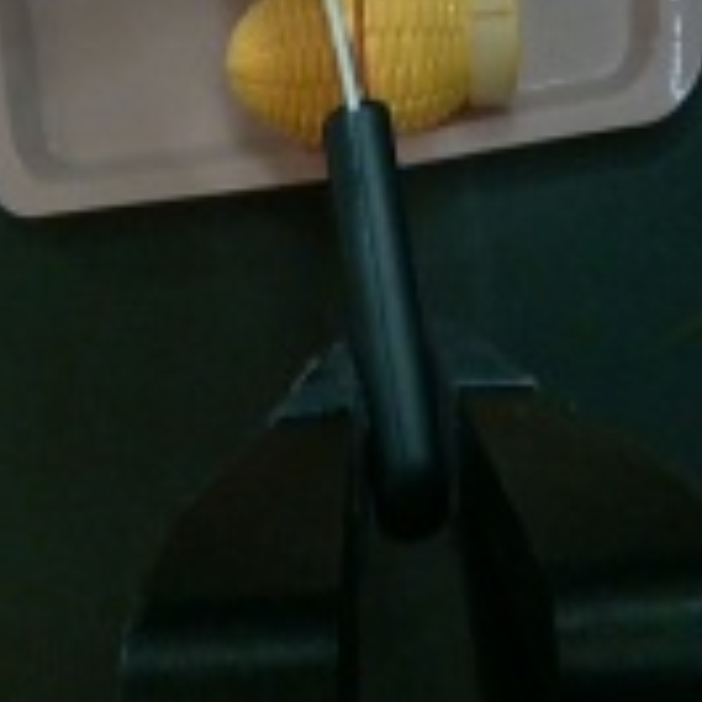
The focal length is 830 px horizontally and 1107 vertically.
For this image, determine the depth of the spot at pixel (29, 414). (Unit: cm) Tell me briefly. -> Approximately 26.0 cm.
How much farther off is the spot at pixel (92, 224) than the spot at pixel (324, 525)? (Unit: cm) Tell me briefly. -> 17.2 cm behind.
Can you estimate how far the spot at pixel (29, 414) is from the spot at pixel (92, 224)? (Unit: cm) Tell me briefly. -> About 4.8 cm apart.
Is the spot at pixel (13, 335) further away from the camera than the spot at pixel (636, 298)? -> Yes
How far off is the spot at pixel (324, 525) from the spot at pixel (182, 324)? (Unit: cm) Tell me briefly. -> Around 17.4 cm, point to point.
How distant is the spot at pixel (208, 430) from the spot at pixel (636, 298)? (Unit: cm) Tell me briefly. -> Around 12.6 cm, point to point.
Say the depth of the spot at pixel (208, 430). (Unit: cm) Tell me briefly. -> Approximately 25.0 cm.
